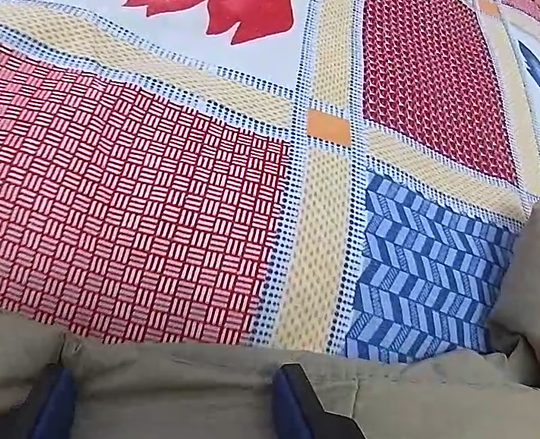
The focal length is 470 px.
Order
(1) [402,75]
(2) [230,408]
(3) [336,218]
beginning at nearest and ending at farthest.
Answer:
(2) [230,408] → (3) [336,218] → (1) [402,75]

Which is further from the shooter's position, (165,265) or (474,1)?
(474,1)

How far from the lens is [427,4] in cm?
26.0

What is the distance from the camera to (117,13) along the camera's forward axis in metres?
0.170

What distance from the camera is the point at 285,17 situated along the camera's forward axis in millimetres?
209

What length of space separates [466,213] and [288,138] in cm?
8.3

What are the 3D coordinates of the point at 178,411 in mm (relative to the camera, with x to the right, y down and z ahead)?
(-21, 47, 107)

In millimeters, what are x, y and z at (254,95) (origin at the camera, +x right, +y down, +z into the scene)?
(-5, -48, 178)

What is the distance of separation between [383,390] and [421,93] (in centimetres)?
14.9

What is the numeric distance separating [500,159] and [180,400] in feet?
0.634

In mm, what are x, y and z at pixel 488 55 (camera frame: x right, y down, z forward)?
(142, -103, 262)

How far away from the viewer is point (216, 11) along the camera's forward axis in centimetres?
19.5

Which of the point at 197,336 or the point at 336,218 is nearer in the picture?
the point at 197,336

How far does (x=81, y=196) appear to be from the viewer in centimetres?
12.7

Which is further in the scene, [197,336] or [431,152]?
[431,152]

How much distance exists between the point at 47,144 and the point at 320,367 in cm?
10.4

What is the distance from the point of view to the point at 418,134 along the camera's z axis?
202mm

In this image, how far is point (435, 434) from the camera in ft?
0.391

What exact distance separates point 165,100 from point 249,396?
0.102 metres

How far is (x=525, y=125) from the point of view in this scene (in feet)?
0.789

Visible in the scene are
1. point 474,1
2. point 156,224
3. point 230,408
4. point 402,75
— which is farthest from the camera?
point 474,1

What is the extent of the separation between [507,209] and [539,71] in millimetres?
144

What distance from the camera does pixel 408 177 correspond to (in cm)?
18.4
